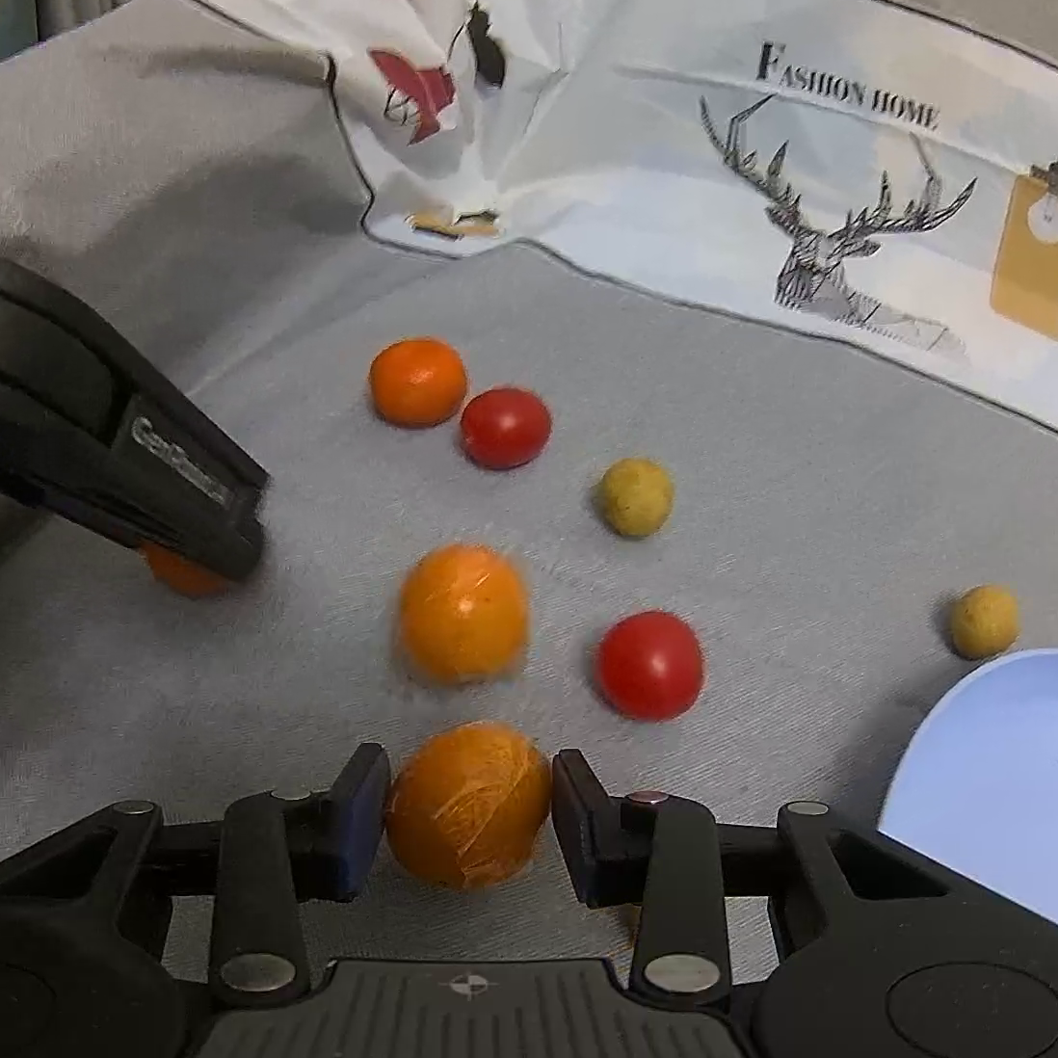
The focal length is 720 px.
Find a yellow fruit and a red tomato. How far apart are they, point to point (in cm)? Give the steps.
Yellow fruit: pixel (984, 621), depth ~ 21.0 cm
Red tomato: pixel (651, 655), depth ~ 19.5 cm
Offset across the image ~ 13.3 cm
Depth offset = 21.0 - 19.5 = 1.5 cm
Straight-line distance = sqrt(offset across the image**2 + depth offset**2) = sqrt(13.3**2 + 1.5**2) = 13.4 cm
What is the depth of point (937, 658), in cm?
21.7
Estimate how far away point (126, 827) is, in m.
0.08
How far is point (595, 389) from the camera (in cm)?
30.1
